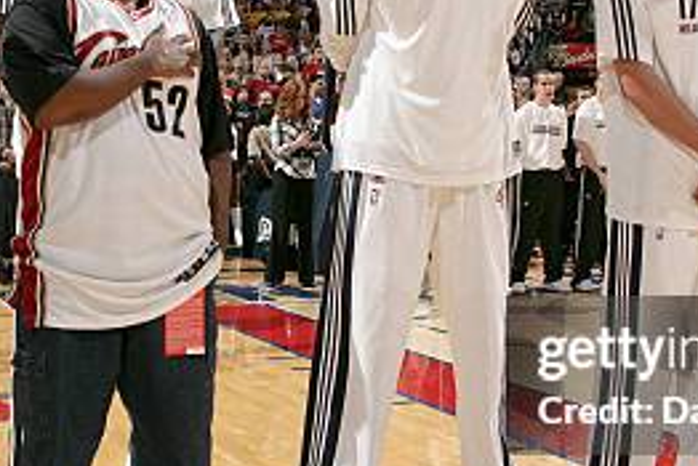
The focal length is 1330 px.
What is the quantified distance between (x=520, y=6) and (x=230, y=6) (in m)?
0.88

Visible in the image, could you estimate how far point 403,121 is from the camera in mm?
3741

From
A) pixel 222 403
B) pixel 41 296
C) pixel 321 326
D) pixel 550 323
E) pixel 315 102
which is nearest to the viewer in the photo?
pixel 41 296

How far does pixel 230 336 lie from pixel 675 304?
16.3 ft

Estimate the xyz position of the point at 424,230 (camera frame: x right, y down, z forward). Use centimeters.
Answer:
(22, -1, 383)

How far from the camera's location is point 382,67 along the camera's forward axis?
12.4 feet

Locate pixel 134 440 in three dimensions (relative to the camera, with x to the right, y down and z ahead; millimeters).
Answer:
(-544, 527, 3389)

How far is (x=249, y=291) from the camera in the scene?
1143 centimetres

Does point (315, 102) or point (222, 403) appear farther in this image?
point (315, 102)

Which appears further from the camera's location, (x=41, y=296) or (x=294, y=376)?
(x=294, y=376)

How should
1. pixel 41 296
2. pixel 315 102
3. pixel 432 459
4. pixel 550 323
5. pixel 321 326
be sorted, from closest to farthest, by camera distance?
pixel 41 296 → pixel 321 326 → pixel 432 459 → pixel 550 323 → pixel 315 102

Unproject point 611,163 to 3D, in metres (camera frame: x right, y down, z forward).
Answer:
(0.81, -0.21, 4.07)

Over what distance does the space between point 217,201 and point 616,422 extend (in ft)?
4.56

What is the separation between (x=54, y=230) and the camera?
3.18 metres

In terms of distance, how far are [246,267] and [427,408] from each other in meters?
7.85

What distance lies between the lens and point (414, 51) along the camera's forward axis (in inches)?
147

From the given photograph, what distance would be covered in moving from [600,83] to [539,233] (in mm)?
8226

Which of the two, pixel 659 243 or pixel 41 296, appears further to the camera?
pixel 659 243

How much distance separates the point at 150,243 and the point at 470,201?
41.6 inches

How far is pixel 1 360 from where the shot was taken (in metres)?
7.44

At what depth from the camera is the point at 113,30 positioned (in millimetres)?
3214

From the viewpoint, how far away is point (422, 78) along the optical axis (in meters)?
3.73

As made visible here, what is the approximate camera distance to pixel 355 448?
3.81m
